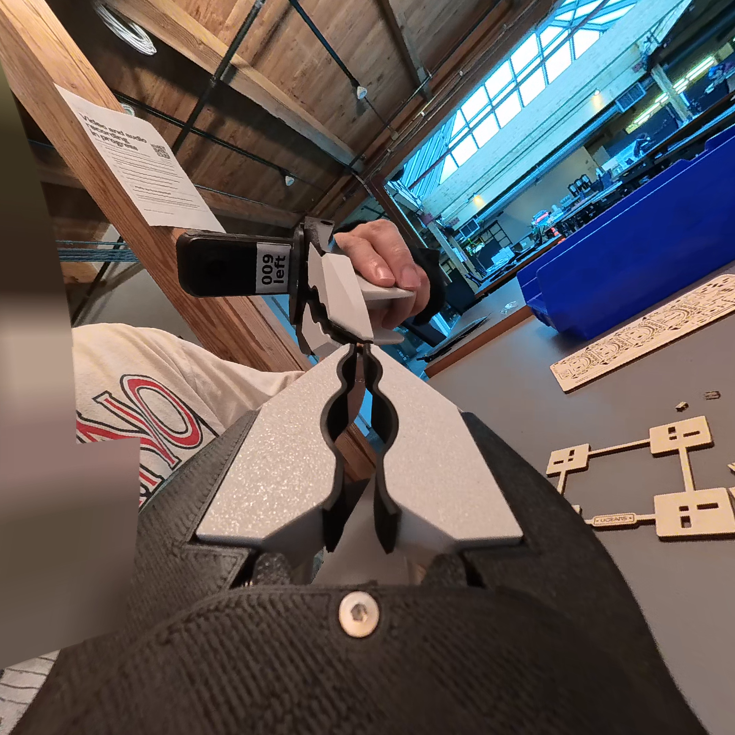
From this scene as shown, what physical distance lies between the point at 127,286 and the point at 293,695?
4.287 m

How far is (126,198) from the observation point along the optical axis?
3.130 ft

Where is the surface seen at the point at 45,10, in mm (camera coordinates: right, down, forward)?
(-982, -1083, 1040)

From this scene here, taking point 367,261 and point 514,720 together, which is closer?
point 514,720

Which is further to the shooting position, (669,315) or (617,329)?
(617,329)

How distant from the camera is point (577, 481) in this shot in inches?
8.25

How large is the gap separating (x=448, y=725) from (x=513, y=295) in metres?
1.166

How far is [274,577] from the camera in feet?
0.181

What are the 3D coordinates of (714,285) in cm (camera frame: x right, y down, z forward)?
(31.7, -7.5, 32.4)

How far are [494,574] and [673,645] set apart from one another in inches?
4.41

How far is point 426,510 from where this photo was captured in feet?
0.224

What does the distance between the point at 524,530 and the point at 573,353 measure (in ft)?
1.303

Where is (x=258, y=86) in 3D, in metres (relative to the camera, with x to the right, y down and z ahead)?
(-0.897, -2.283, 2.815)

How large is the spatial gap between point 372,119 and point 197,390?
5351mm

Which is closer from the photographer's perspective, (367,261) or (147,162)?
(367,261)

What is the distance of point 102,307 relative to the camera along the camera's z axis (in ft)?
11.780

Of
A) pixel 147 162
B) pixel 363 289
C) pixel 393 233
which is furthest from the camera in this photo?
pixel 147 162

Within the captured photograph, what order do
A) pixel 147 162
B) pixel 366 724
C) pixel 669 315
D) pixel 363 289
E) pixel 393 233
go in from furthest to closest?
pixel 147 162
pixel 669 315
pixel 393 233
pixel 363 289
pixel 366 724

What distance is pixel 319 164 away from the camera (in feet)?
15.429

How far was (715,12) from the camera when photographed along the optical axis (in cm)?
428.3

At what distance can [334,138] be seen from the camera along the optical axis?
13.463 feet

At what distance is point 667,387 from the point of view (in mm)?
235

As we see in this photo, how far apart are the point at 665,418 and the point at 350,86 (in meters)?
4.861
